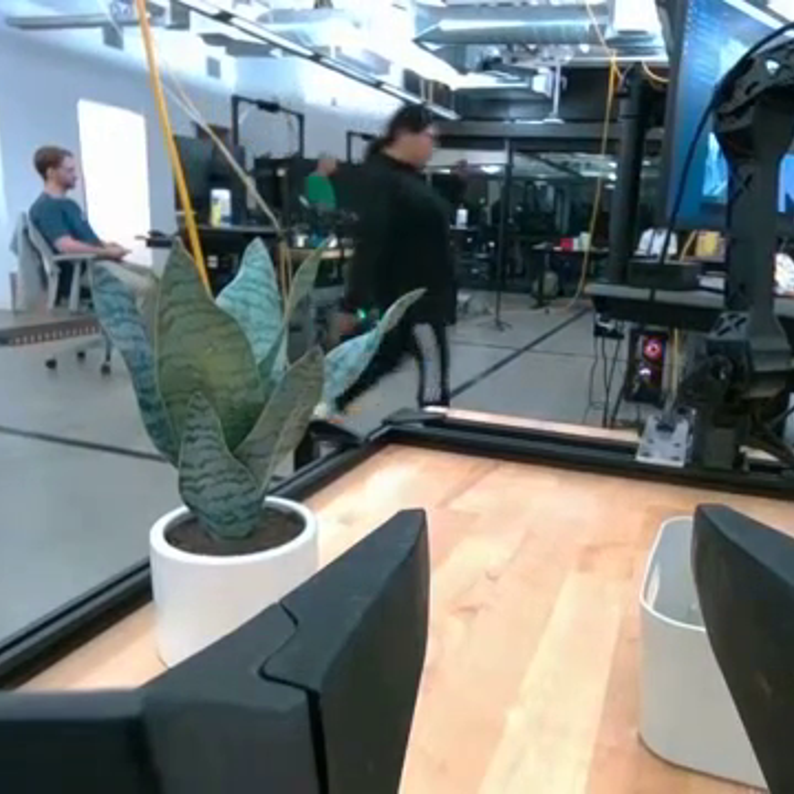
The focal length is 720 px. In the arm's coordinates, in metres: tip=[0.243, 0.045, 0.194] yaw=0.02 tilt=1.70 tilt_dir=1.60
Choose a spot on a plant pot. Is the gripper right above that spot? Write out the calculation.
Plant pot: pixel (212, 592)
Going straight down, the gripper lands: below the picture
Gap right in the picture ≈ -0.153 m
Gap up in the picture ≈ 0.245 m
Picture right, in the arm's axes = (cos(yaw), sin(yaw)) = (cos(0.02), sin(0.02)) = (1.000, 0.020)
Picture up, in the arm's axes = (-sin(yaw), cos(yaw)) = (-0.020, 1.000)
Move = gap right × picture right + gap up × picture up = -0.153 × (1.000, 0.020) + 0.245 × (-0.020, 1.000) = (-0.158, 0.242) m
Target = tip + move = (0.243, 0.045) + (-0.158, 0.242) = (0.085, 0.287) m
Distance to move = √((-0.158)² + 0.242²) = 0.289 m
Lined up (within 0.02 m)? 0.289 ≥ 0.02, so no
